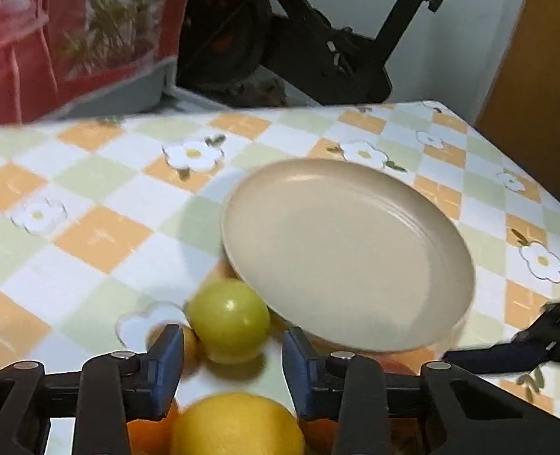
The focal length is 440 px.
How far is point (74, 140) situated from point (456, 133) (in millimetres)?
477

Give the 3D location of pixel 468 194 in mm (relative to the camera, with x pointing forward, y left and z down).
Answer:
(446, -204, -36)

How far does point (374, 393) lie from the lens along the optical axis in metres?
0.087

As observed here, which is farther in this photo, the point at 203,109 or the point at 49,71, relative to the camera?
the point at 203,109

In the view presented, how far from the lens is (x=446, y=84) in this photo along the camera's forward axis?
1.345 metres

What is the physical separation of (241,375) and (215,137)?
0.259m

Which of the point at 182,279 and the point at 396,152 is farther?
the point at 396,152

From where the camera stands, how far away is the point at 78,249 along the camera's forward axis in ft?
0.940

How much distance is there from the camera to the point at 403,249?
1.150ft

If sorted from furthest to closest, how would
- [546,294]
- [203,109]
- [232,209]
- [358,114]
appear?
[203,109], [358,114], [546,294], [232,209]

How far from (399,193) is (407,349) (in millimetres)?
168

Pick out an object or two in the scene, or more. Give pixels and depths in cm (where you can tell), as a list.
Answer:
- yellow fruit (237, 429): 16.9 cm
- green apple (228, 320): 22.6 cm
- exercise bike (334, 57)
- beige plate (350, 252): 33.5 cm
- checkered tablecloth (63, 240): 28.9 cm

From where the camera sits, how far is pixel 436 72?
133.7 cm

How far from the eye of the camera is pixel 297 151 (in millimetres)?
438

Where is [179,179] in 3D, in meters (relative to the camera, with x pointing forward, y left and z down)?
(0.368, 0.085, -0.041)

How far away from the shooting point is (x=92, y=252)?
287 millimetres

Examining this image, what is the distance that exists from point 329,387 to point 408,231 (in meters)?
0.279

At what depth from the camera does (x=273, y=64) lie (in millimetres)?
1318
